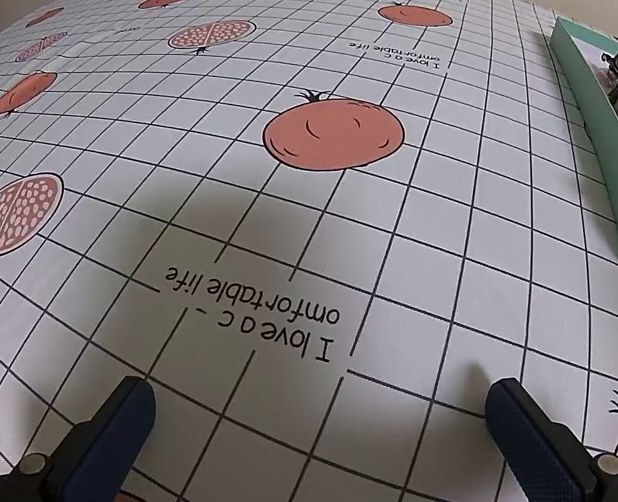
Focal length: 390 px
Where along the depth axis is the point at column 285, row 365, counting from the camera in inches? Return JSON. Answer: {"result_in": 4.6}
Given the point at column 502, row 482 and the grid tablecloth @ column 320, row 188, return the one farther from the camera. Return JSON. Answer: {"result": "grid tablecloth @ column 320, row 188"}
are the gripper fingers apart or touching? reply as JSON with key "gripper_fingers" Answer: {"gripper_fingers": "apart"}
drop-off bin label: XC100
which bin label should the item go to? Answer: XC100
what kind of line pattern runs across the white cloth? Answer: It has a grid of thin black lines.
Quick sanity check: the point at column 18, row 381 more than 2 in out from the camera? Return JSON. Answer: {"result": true}
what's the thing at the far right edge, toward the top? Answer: part of a green box or tray
